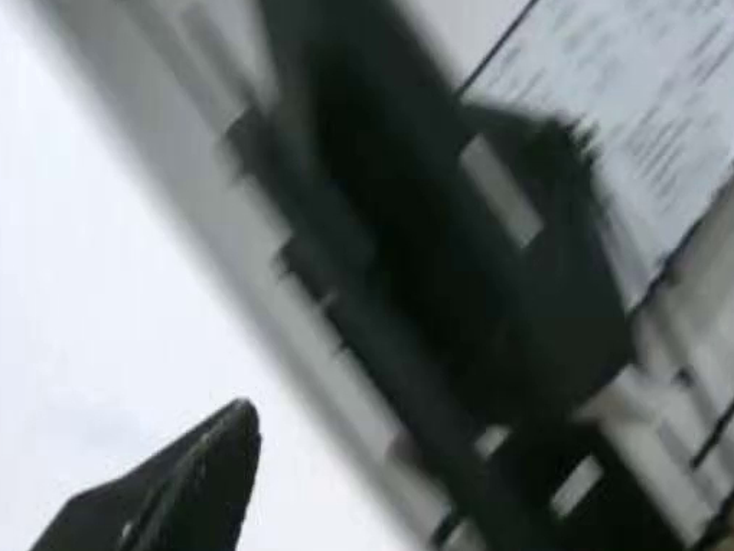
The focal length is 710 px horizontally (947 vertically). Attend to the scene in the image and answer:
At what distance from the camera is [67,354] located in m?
0.671

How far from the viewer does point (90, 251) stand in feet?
2.245

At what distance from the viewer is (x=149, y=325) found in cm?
67.9

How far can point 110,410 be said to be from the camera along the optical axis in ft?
2.191

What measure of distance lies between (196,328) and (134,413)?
0.078 meters

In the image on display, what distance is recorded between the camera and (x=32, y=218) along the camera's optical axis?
2.250 feet

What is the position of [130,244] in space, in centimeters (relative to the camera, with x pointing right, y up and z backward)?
(-21.0, 1.9, -68.7)

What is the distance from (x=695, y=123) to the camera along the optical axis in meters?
2.384

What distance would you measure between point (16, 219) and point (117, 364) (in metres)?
0.130

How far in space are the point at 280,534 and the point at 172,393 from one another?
0.461ft

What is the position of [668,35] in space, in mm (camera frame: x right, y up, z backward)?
(1068, 641, -2385)

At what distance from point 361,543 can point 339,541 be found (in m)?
0.019

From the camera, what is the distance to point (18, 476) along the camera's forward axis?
65.4 cm

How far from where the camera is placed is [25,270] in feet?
2.230

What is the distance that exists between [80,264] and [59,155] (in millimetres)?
78

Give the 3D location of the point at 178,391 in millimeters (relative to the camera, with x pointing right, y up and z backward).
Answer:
(-167, -81, -672)

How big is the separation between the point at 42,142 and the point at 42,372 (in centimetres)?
15.7

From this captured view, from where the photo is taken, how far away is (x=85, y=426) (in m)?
0.665
